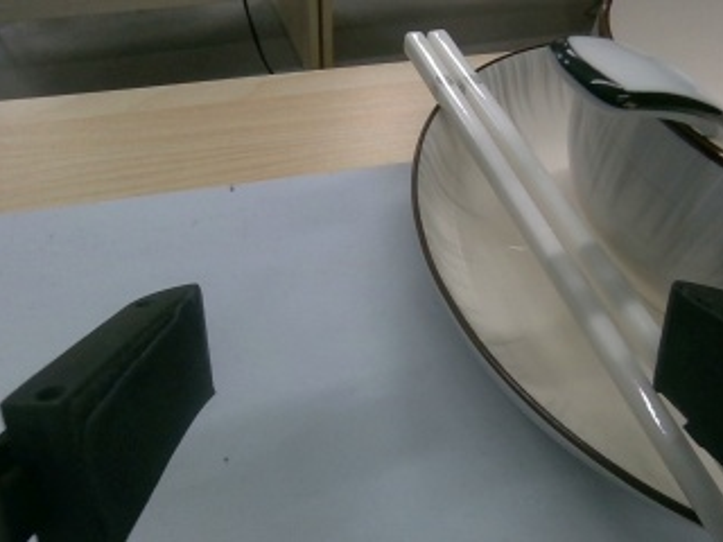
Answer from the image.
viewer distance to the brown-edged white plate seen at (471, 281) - 14.0 cm.
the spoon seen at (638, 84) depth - 6.4 cm.
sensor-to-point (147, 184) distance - 20.7 cm.
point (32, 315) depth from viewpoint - 14.1 cm.
